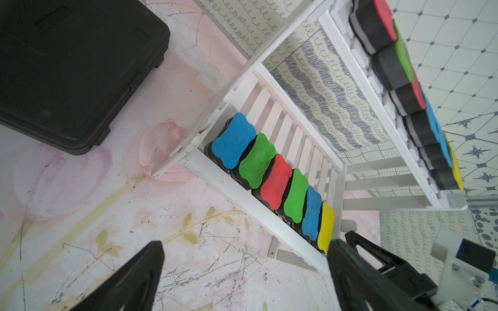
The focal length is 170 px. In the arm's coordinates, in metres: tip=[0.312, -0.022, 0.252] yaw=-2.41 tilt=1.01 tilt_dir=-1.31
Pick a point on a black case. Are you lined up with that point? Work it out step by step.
Black case: pixel (80, 51)
Spot straight below the gripper: (157, 235)
Gap right in the image ≈ -0.136 m
Gap up in the image ≈ 0.199 m
Image right, in the arm's axes = (cos(yaw), sin(yaw)) = (cos(-2.41), sin(-2.41)) = (-0.744, -0.668)
Image up, in the arm's axes = (-sin(yaw), cos(yaw)) = (0.668, -0.744)
Move = gap right × image right + gap up × image up = -0.136 × (-0.744, -0.668) + 0.199 × (0.668, -0.744) = (0.234, -0.057) m
Target = tip + move = (0.312, -0.022) + (0.234, -0.057) = (0.546, -0.079) m
Length of the move = √(0.234² + (-0.057)²) = 0.241 m
Lined up (within 0.02 m)? 0.241 ≥ 0.02, so no
